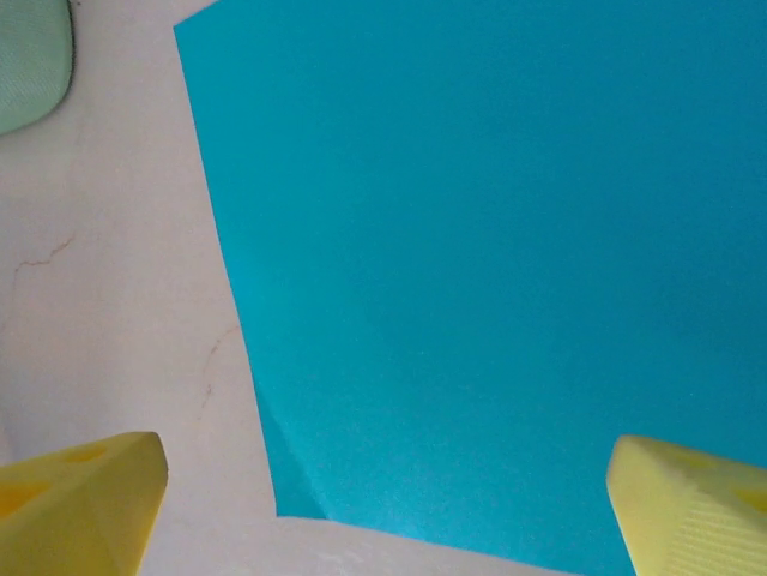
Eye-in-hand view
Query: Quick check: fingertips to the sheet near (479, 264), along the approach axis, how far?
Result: 5.4 cm ahead.
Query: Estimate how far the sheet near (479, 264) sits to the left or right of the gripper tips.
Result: Best guess: 2.6 cm to the right.
